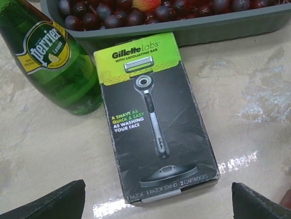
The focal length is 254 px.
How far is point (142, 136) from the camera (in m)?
0.265
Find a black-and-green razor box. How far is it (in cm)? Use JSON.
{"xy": [151, 119], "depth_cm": 26.9}
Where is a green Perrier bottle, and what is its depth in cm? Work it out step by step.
Position in the image: (44, 53)
Edges: (16, 63), (58, 25)
Size in the image = √((58 - 16)² + (63 - 25)²) = 57 px
Physical size ≈ 5.3 cm
Depth = focal length × physical size / size in the image = 254 × 5.3 / 57 = 23.6 cm
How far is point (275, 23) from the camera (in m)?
0.316
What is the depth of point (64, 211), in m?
0.119
